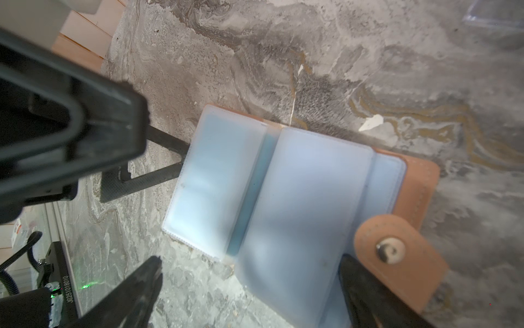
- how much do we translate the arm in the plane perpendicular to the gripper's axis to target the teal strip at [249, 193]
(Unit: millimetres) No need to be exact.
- Left by 2 mm / up by 19 mm
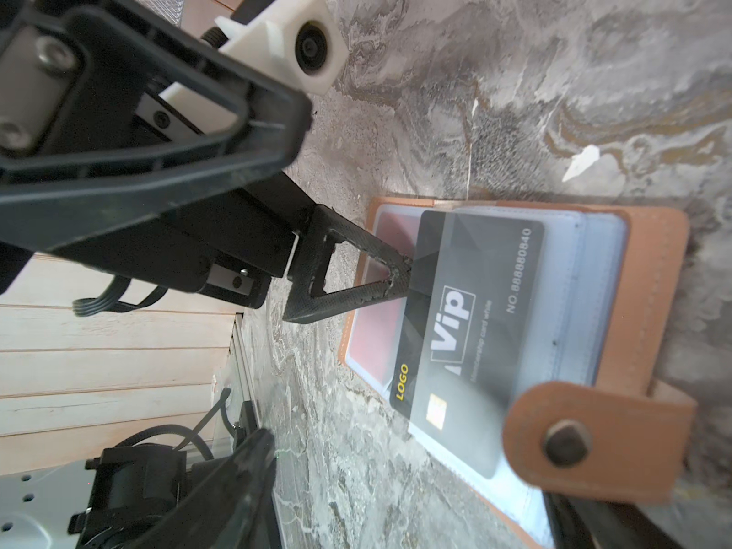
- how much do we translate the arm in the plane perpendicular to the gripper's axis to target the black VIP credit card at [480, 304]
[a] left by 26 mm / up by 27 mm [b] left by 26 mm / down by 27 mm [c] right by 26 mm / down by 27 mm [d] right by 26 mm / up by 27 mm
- [d] right by 26 mm / up by 27 mm
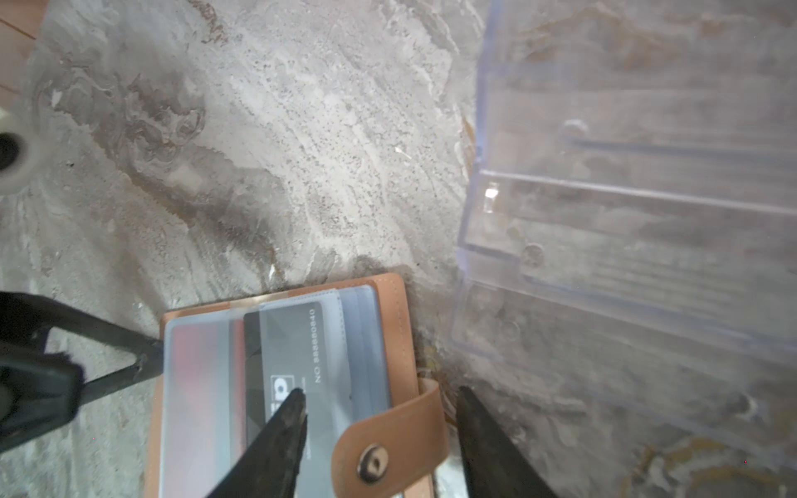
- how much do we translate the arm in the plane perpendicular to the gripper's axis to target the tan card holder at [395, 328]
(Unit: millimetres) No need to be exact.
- Right by 5 mm / up by 5 mm
